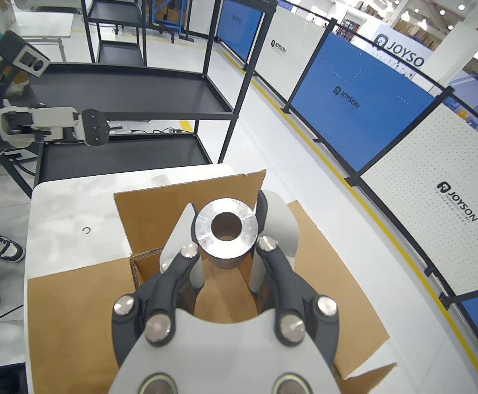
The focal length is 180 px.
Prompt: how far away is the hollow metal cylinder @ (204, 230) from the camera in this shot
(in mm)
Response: 105

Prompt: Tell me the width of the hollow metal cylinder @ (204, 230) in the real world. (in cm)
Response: 3.6

